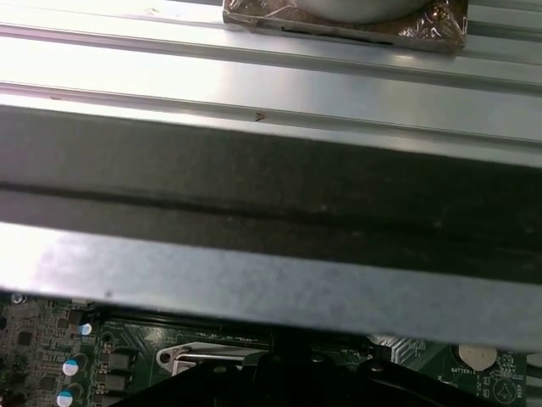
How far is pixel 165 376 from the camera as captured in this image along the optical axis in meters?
0.173

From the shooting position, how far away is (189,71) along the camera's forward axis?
0.725 feet

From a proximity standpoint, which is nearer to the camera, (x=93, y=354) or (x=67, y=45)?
(x=93, y=354)

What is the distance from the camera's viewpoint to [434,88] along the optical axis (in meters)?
0.221

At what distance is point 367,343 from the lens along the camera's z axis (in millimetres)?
170

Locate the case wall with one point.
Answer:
(271, 195)

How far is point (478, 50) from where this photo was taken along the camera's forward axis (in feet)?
0.736

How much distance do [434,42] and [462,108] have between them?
0.047 meters

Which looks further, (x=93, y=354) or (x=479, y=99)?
(x=479, y=99)

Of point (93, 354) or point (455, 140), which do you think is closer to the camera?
point (93, 354)

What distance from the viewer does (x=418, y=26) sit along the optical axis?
21.6cm

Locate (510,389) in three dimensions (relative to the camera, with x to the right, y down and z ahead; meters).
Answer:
(0.126, 0.095, 0.174)

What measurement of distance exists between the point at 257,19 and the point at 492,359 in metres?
0.238

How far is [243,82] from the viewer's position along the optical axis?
221mm

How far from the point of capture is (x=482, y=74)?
0.222 metres

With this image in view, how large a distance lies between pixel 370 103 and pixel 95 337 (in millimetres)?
214

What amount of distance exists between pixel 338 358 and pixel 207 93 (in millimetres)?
177

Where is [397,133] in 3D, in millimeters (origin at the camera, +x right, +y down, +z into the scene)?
(85, -48, 220)
